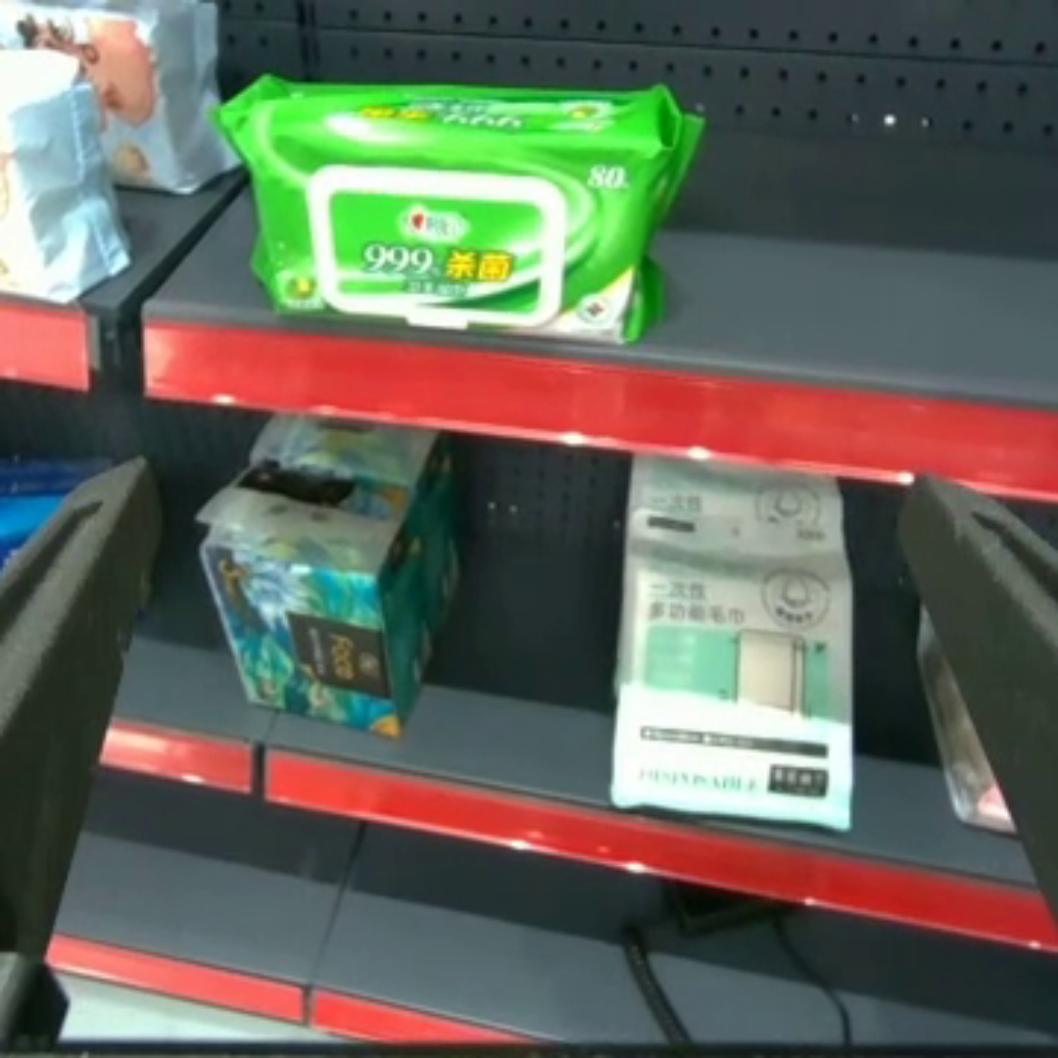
**Question:** Estimate depth: the green wipes pack @ column 462, row 204.
**Answer:** 41.5 cm.

**Question:** Distance, the green wipes pack @ column 462, row 204 to the teal box @ column 333, row 559?
**Answer:** 28.1 cm.

**Question:** wondering how long the green wipes pack @ column 462, row 204 is
**Answer:** 17.9 cm.

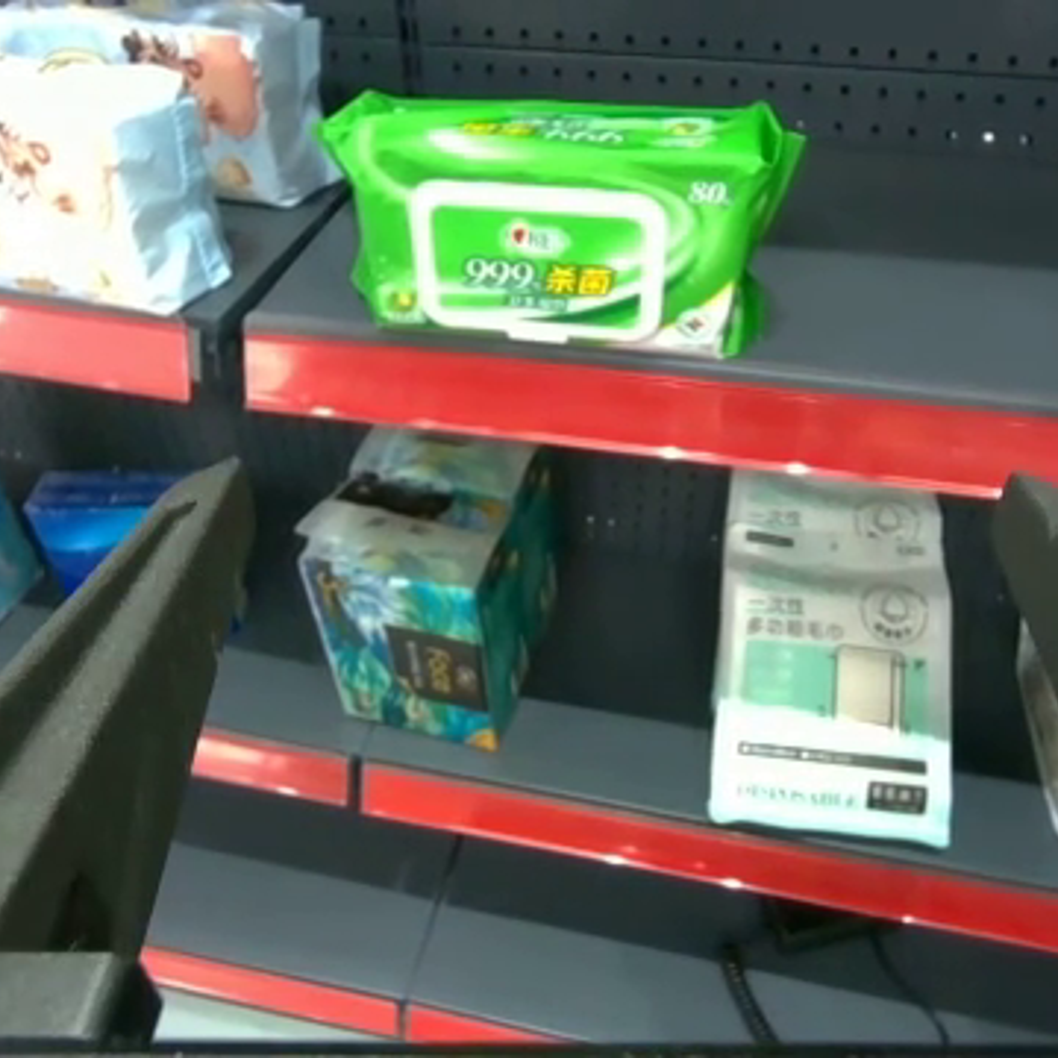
**Question:** Estimate depth: the green wipes pack @ column 559, row 218.
**Answer:** 41.6 cm.

